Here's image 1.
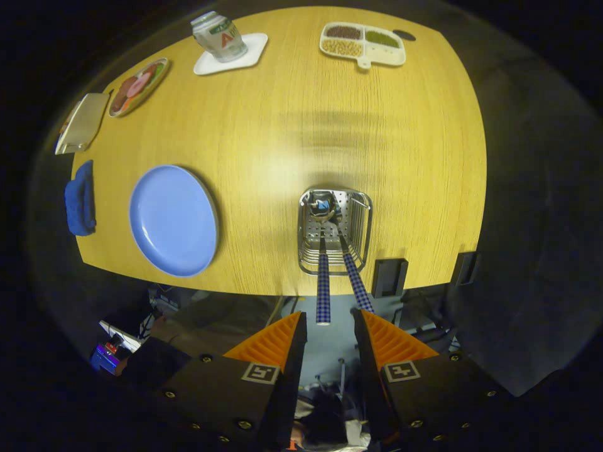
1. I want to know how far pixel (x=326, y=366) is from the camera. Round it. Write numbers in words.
one hundred twenty centimetres
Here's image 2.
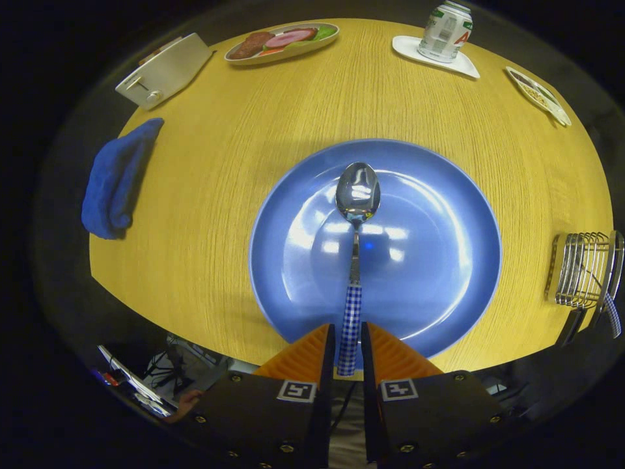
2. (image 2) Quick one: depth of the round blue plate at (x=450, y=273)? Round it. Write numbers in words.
fifteen centimetres
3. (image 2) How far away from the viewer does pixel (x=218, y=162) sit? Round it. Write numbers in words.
twenty-one centimetres
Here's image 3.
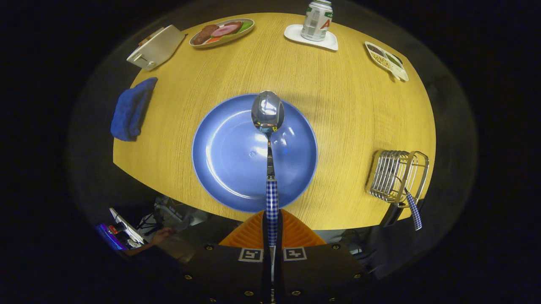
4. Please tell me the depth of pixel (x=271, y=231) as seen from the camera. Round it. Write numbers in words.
twelve centimetres
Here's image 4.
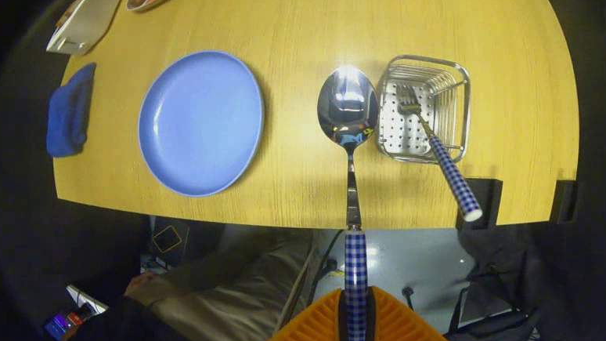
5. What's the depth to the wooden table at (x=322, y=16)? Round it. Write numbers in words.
twenty-nine centimetres
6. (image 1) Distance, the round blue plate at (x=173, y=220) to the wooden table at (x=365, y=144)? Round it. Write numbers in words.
thirty-five centimetres
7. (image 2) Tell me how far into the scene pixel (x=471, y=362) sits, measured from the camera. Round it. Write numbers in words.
fourteen centimetres
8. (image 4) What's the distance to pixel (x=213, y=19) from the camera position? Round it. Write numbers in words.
thirty-two centimetres
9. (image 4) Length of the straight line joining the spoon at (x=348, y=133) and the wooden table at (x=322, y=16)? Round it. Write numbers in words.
twenty-five centimetres
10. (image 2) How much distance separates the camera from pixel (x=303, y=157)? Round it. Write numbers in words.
nineteen centimetres
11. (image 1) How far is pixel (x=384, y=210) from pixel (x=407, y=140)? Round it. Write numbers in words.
fourteen centimetres
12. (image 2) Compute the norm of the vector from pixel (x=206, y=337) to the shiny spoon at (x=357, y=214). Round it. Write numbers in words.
twenty-three centimetres
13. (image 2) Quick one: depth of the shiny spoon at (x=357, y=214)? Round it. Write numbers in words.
sixteen centimetres
